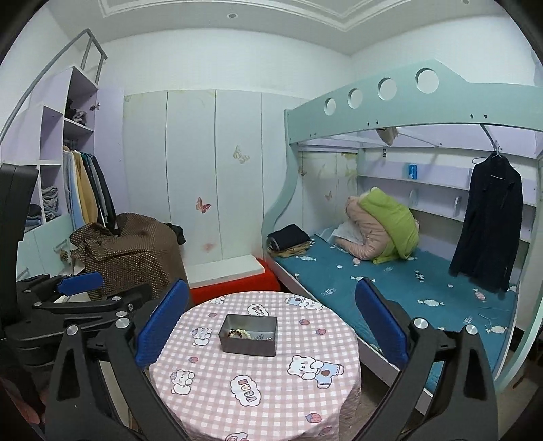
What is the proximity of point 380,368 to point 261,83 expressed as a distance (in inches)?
84.58

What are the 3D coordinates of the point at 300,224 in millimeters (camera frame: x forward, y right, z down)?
(1989, 276, 31)

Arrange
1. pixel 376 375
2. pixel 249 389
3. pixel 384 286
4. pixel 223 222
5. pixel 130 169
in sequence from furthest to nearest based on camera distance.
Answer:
pixel 223 222 → pixel 130 169 → pixel 384 286 → pixel 376 375 → pixel 249 389

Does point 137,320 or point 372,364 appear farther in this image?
point 372,364

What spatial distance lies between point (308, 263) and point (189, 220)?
38.89 inches

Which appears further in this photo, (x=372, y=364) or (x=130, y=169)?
(x=130, y=169)

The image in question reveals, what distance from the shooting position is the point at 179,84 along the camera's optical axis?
1311 millimetres

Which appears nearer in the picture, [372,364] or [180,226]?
[372,364]

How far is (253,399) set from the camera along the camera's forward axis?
0.329 meters

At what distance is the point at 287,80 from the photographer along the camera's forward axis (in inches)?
64.92

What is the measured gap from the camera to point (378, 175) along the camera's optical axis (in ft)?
6.274

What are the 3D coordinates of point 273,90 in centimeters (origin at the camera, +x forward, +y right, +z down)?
(162.1, 2.0, -116.7)

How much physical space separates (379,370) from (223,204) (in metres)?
1.556

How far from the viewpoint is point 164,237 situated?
107.0cm

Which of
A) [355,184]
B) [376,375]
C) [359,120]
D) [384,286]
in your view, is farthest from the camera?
[355,184]

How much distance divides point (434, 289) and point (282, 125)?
1744mm

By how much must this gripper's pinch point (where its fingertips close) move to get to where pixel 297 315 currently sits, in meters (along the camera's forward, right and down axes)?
(0.489, 0.084, 0.266)

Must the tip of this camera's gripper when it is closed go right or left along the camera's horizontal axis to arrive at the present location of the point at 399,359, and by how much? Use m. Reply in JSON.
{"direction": "right", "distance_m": 0.055}

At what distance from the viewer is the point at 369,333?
31.07 inches

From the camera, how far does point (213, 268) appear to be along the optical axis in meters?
1.601

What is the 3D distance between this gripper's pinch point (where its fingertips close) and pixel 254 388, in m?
0.412

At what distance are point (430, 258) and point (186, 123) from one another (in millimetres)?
2257

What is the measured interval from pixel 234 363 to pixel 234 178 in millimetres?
1433

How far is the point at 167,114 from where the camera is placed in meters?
1.333

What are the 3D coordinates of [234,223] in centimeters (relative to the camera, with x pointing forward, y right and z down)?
(174.7, -30.6, 2.1)

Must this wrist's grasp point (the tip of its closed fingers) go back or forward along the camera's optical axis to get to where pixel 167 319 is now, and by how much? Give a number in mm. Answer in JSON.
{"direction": "back", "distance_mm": 38}

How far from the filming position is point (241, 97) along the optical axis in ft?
5.015
